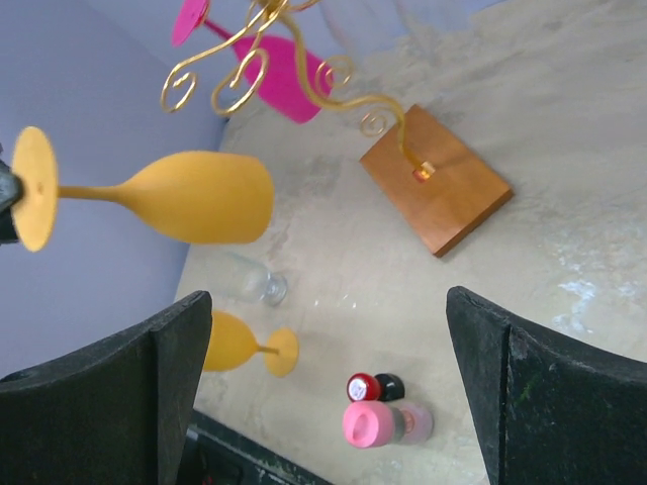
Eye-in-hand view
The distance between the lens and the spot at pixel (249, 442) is 62 cm.
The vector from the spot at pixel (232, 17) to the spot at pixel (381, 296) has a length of 60 cm.
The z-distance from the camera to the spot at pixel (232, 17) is 74 cm.
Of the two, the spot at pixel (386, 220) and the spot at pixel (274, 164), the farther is the spot at pixel (274, 164).
